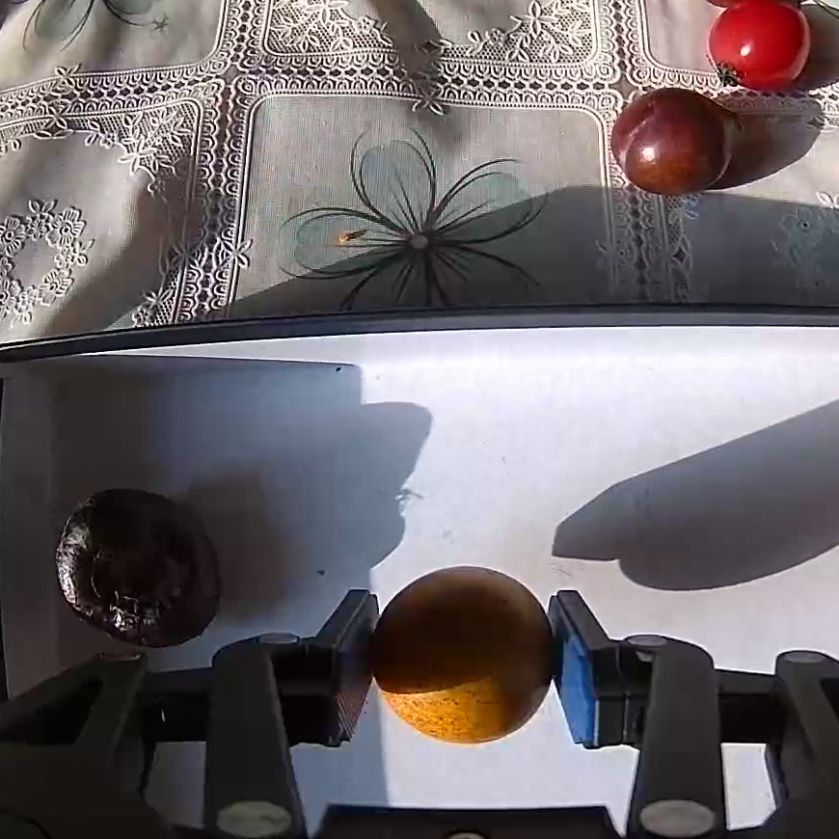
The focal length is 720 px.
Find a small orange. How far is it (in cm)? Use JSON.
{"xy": [463, 644], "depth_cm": 12.9}
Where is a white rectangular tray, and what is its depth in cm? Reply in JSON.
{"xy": [742, 487], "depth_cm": 18.7}
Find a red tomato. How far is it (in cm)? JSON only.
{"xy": [758, 39], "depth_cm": 19.2}
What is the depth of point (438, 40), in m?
0.218
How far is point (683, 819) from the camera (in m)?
0.060
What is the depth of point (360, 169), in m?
0.218
